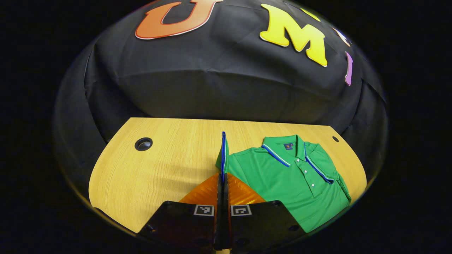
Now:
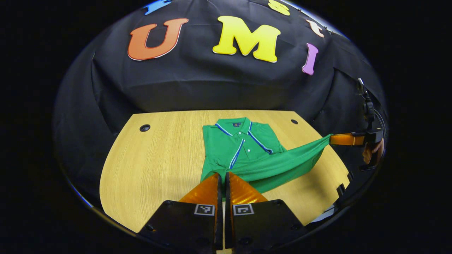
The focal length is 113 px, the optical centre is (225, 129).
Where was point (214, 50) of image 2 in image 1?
[261, 35]
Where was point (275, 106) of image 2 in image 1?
[316, 120]
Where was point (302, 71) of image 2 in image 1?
[345, 81]
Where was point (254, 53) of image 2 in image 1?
[307, 51]
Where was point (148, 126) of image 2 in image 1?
[149, 141]
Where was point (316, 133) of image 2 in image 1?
[353, 152]
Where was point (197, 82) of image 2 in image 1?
[235, 76]
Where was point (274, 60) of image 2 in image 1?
[325, 65]
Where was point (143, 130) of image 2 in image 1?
[140, 147]
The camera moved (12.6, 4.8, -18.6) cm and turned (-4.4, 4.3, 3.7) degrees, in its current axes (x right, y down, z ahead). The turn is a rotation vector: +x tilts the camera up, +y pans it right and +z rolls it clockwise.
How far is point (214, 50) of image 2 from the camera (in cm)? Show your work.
Match in image 1: (261, 35)
Lens distortion: too large to triangulate
Depth ~ 39.1 cm
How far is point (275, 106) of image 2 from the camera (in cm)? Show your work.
Match in image 1: (316, 120)
Lens distortion: too large to triangulate
Depth ~ 67.8 cm
